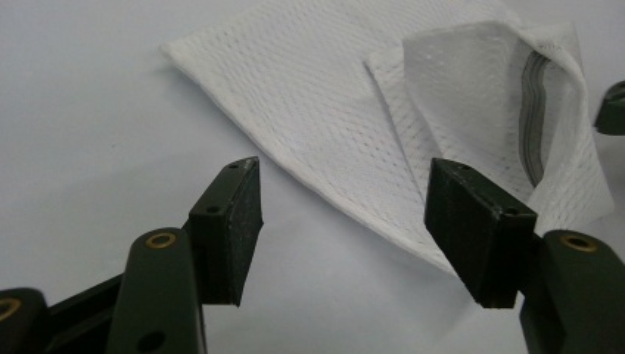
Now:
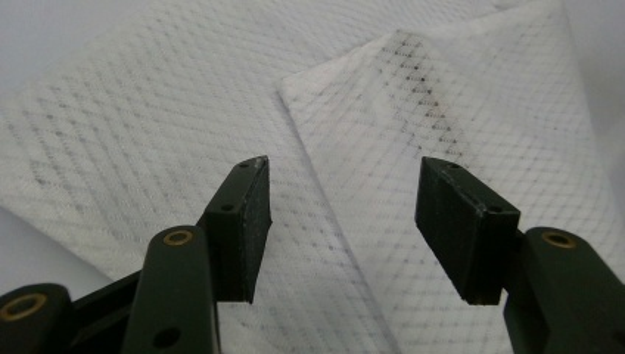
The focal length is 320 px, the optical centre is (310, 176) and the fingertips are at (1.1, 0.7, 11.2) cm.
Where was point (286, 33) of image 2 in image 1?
[367, 23]
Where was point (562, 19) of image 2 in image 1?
[573, 41]
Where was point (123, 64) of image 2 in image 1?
[257, 30]
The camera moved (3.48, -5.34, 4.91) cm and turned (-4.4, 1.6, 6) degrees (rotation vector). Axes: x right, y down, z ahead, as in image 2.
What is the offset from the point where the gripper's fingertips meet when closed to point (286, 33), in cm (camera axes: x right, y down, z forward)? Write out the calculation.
Same point in image 1: (367, 23)
Lens distortion: small
Corrected for the turn = (367, 23) rotated by (4.4, -1.6, -6) degrees = (342, -13)
Shift in x = 342 - 286 = 56 px
Pixels from centre = 342 - 310 = 32 px
Depth = (focal length · move right - pixels from centre · move ahead) / shift = (320 · 3.48 - 32 · 4.91) / 56 = (1113.6 - 157.12) / 56 = 956.48 / 56 = 17.1 cm
Right of the camera = (x - centre x) · depth / focal length = (286 - 310) · 17.1 / 320 = -1.3 cm
Down from the camera = (y - centre y) · depth / focal length = (33 - 176) · 17.1 / 320 = -7.6 cm
Offset = (right, down, depth) - fingertips = (-1.3, -7.6, 17.1) - (1.1, 0.7, 11.2) = (-2.4, -8.3, 5.9) cm
Between the fingers? no
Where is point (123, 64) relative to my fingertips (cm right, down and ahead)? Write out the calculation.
Same point in image 1: (257, 30)
Lens distortion: small
Corrected for the turn = (257, 30) rotated by (4.4, -1.6, -6) degrees = (229, 5)
Shift in x = 229 - 123 = 106 px
Pixels from centre = 229 - 310 = -81 px
Depth = (focal length · move right - pixels from centre · move ahead) / shift = (320 · 3.48 - (-81) · 4.91) / 106 = (1113.6 - (-397.71)) / 106 = 1511.31 / 106 = 14.3 cm
Right of the camera = (x - centre x) · depth / focal length = (123 - 310) · 14.3 / 320 = -8.4 cm
Down from the camera = (y - centre y) · depth / focal length = (64 - 176) · 14.3 / 320 = -5.0 cm
Offset = (right, down, depth) - fingertips = (-8.4, -5.0, 14.3) - (1.1, 0.7, 11.2) = (-9.5, -5.7, 3.1) cm
Between the fingers? no
